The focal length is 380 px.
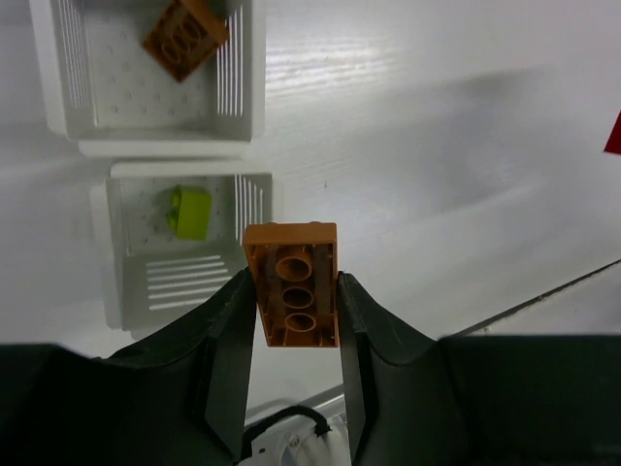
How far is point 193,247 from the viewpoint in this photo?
284 millimetres

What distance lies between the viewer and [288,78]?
10.98 inches

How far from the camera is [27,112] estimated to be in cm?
22.4

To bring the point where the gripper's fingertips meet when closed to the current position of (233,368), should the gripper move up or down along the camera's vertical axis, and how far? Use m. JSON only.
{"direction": "down", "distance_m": 0.018}

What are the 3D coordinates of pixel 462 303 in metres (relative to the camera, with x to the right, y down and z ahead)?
(0.167, 0.079, 0.426)

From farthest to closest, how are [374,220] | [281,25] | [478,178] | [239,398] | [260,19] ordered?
[478,178] > [374,220] > [281,25] > [260,19] > [239,398]

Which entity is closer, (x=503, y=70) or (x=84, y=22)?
(x=84, y=22)

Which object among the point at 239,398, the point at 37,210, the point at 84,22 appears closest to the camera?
the point at 239,398

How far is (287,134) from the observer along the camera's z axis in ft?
0.954

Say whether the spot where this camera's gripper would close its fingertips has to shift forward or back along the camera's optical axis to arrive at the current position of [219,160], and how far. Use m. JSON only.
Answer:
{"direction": "forward", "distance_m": 0.026}

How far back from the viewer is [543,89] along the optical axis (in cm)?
38.2

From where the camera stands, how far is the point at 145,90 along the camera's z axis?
0.242m

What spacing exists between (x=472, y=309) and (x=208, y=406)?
1.358ft

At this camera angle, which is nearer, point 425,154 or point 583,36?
point 425,154

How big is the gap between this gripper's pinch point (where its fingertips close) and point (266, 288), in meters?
0.013

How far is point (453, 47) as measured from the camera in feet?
1.070

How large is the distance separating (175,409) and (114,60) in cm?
23.8

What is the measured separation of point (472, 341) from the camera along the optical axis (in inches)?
1.34

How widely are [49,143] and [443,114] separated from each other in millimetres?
306

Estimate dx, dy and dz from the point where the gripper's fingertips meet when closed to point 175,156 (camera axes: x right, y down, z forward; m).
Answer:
(-0.055, -0.053, 0.020)

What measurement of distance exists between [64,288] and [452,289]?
35.8 centimetres

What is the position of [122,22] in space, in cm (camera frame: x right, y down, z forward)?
(-11.6, -12.7, 22.7)

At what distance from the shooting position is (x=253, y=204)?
0.222 m

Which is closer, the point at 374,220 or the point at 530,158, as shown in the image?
the point at 374,220

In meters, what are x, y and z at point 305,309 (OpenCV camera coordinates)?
(-0.004, 0.031, 0.156)
